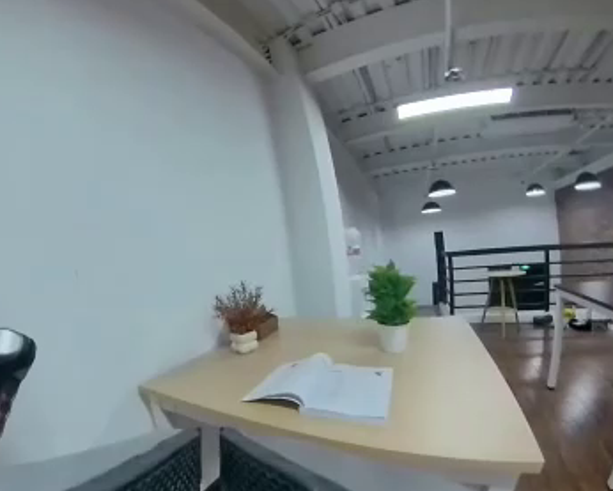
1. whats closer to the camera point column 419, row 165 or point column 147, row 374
Point column 147, row 374.
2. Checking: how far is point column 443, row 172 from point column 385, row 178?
4.0 feet.
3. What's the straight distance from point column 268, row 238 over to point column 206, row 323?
2.6 feet.
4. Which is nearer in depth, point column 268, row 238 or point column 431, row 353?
Point column 431, row 353.
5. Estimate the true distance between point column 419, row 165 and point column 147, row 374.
19.1 feet.
